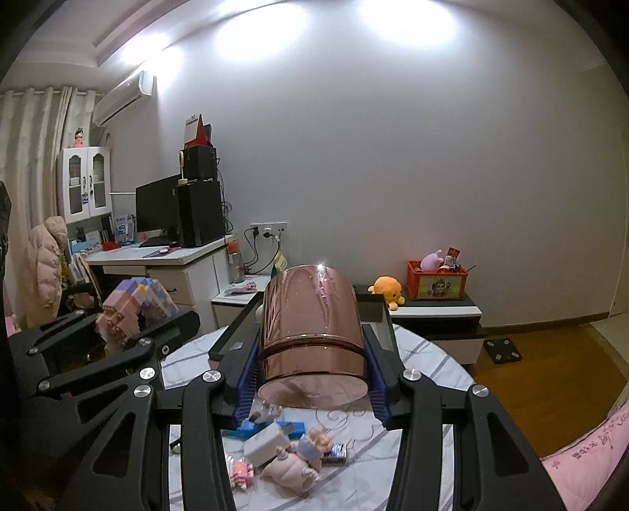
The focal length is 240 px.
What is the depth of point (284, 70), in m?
1.136
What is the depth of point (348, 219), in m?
1.369
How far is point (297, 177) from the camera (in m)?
1.348
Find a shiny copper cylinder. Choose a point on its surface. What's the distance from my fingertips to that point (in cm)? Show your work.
Where the fingertips would meet: at (311, 336), depth ≈ 12.9 cm
Shiny copper cylinder: at (311, 339), depth ≈ 8.5 cm
Ahead = object depth - fingertip depth = 8.5 - 12.9 = -4.4 cm
Right of the fingertips ≈ -0.1 cm
Down from the fingertips ≈ -1.1 cm
Total distance = √(ahead² + right² + down²) = √((-4.4)² + (-0.1)² + (-1.1)²) = 4.5 cm
